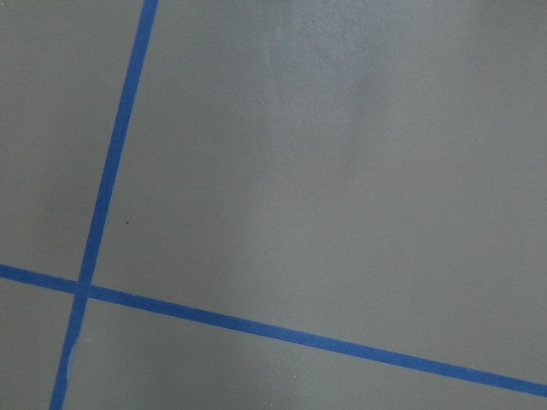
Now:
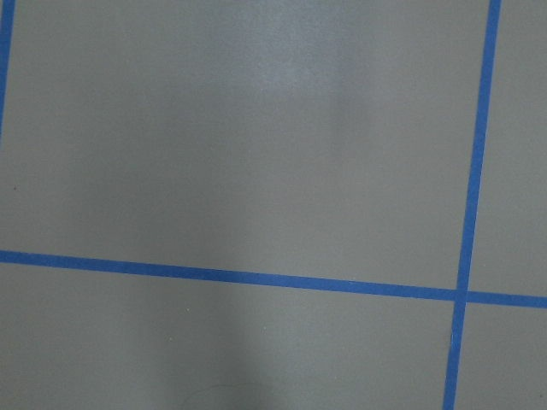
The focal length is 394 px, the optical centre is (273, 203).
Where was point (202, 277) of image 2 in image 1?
[314, 343]
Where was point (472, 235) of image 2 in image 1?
out of view
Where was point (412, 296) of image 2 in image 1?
[525, 391]
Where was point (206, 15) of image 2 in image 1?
[361, 64]
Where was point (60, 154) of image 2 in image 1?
[181, 191]
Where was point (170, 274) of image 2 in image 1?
[280, 336]
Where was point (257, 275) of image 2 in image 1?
[371, 349]
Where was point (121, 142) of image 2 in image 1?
[249, 188]
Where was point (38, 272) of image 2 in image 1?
[139, 315]
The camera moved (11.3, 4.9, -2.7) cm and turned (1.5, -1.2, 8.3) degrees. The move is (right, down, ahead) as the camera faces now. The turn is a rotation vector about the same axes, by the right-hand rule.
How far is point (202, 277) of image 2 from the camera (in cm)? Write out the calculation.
In image 1: (314, 343)
Lens distortion: small
Corrected for the turn = (314, 343) rotated by (-1.5, 1.2, -8.3) degrees = (344, 347)
Shift in x = 344 - 202 = 142 px
Pixels from centre = 344 - 273 = 71 px
Depth = (focal length * move right - pixels from centre * move ahead) / shift = (394 * 11.3 - 71 * (-2.7)) / 142 = (4452.2 - (-191.7)) / 142 = 4643.9 / 142 = 32.7 cm
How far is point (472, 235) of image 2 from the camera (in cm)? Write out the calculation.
In image 1: out of view, so can't triangulate
Depth by eye ~ 33.8 cm
